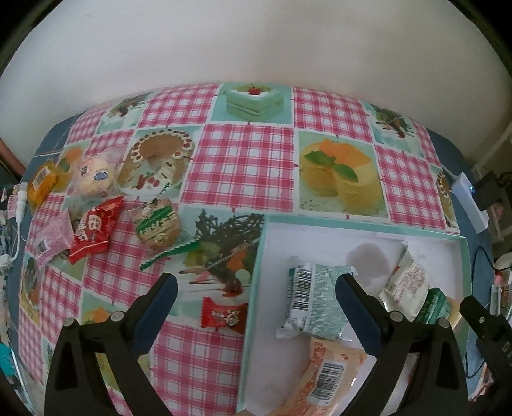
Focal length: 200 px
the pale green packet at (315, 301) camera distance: 0.136 metres
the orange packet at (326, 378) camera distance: 0.102 metres
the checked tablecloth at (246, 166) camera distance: 0.218 metres
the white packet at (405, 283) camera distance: 0.144 metres
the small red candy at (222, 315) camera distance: 0.150 metres
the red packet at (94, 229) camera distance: 0.149 metres
